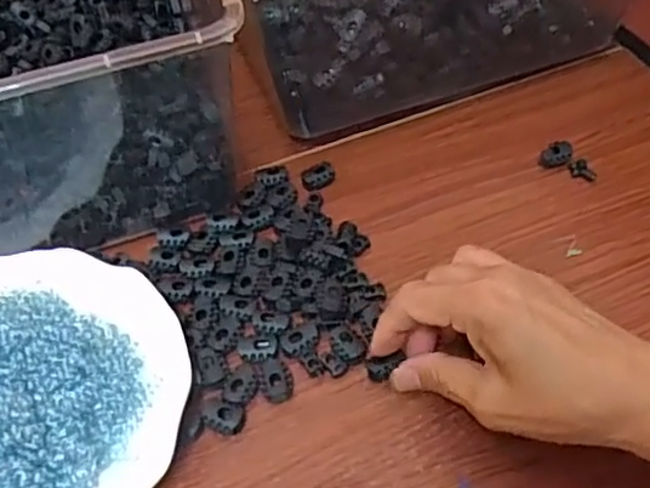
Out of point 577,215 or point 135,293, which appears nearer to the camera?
point 135,293

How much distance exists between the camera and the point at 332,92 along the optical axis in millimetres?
451

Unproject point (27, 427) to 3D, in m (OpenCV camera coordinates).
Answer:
(-0.142, 0.088, 0.331)

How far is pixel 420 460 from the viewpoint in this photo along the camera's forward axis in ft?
1.14

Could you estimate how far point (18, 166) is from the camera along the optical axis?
0.47 m

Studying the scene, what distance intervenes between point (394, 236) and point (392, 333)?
0.09 metres

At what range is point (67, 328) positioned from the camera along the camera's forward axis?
0.38 metres

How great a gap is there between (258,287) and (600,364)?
0.19 m

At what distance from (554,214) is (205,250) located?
220mm

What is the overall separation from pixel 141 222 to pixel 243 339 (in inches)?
4.39

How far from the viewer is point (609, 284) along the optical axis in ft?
1.31

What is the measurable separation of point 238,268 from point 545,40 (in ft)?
0.90

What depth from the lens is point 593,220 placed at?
1.410 ft

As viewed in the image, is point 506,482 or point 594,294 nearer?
point 506,482

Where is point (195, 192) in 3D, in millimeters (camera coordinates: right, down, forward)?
(-83, -33, 448)

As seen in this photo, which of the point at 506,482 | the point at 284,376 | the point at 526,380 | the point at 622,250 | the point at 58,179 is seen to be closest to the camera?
the point at 526,380

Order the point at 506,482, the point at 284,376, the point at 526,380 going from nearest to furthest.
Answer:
the point at 526,380
the point at 506,482
the point at 284,376

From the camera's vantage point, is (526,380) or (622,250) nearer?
(526,380)

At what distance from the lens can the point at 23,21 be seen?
1.695ft

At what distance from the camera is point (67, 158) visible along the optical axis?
47.3cm

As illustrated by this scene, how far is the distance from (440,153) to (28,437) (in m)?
0.31

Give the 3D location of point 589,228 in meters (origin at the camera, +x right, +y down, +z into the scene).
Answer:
(0.163, -0.009, 0.426)

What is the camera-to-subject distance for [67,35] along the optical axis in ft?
1.63
